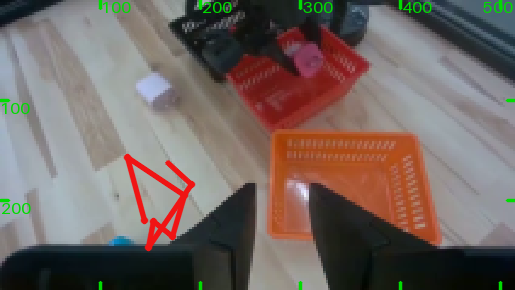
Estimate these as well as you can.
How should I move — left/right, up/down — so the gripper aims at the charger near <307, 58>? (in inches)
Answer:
1.9 in right, then 1.8 in up
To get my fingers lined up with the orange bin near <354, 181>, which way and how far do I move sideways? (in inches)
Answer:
4.1 in right
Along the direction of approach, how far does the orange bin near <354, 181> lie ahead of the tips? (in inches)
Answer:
7.3 in
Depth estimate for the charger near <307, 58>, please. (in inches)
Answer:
12.5 in
